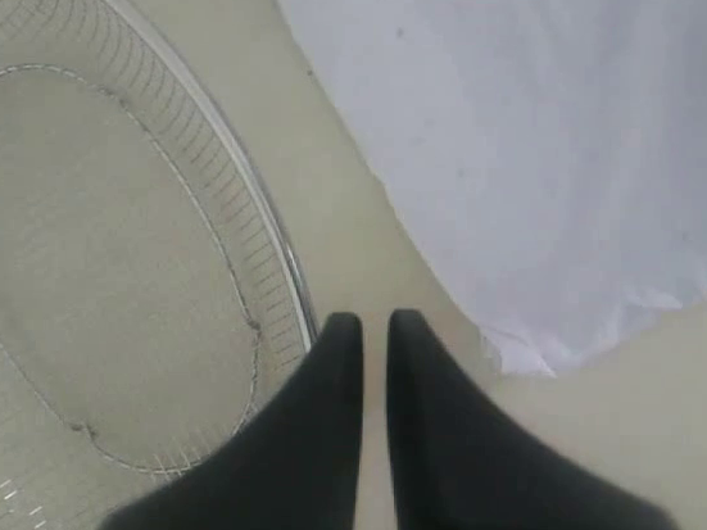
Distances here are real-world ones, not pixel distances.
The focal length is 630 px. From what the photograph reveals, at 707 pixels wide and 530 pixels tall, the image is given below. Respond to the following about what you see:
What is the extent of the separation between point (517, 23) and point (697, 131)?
90mm

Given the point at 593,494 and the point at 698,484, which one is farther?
the point at 698,484

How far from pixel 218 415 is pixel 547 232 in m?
0.18

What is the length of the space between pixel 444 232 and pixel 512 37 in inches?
3.65

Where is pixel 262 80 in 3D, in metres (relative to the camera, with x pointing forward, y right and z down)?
(0.303, -0.044, -0.089)

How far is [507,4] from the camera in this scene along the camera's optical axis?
0.28m

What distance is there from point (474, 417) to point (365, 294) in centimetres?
21.3

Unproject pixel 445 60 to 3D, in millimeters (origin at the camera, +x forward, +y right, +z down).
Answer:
(286, 42, -94)

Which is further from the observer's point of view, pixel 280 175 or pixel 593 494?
pixel 280 175

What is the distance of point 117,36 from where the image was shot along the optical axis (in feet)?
1.05

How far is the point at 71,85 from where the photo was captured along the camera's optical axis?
327 mm

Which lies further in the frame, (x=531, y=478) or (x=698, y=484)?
(x=698, y=484)

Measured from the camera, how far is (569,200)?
0.28m

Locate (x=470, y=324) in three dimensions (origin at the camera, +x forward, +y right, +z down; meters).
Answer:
(0.291, 0.054, 0.027)

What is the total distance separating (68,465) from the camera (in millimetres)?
341

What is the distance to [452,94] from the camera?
0.29 m

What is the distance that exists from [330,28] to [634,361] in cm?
20.5

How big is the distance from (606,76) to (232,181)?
17.9 centimetres

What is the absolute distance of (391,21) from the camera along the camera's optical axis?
29.0cm

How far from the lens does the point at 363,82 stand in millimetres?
294

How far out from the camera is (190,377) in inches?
12.70
